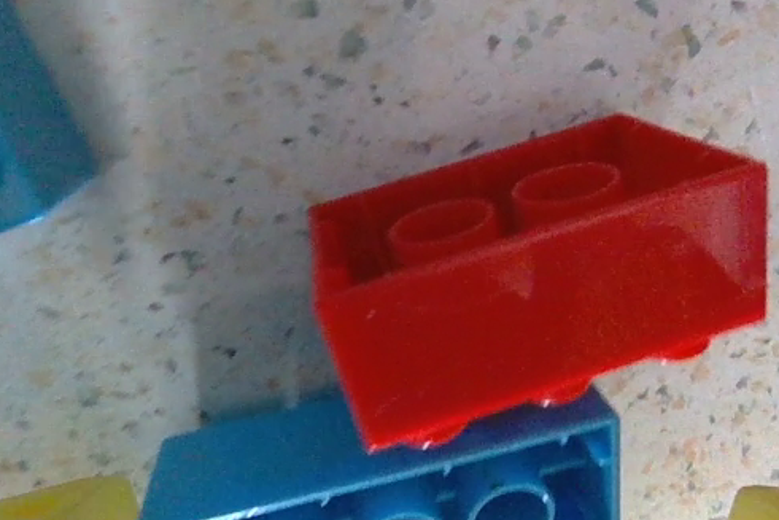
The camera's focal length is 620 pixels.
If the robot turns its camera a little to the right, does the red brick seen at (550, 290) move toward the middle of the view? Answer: yes
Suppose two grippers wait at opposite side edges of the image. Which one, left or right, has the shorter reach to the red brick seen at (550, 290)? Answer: right
